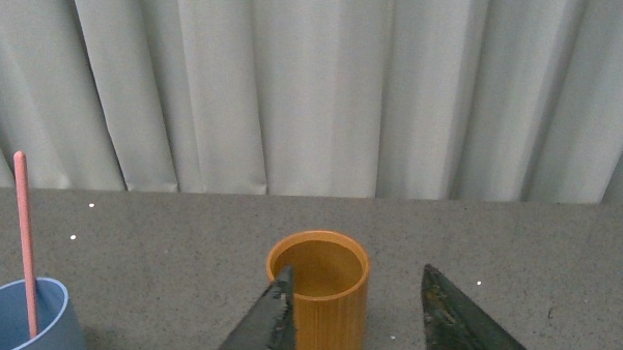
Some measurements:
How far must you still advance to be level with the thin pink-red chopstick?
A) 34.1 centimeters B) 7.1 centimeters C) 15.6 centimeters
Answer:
C)
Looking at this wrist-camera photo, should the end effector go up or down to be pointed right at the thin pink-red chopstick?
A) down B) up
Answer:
A)
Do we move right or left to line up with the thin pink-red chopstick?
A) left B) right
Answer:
A)
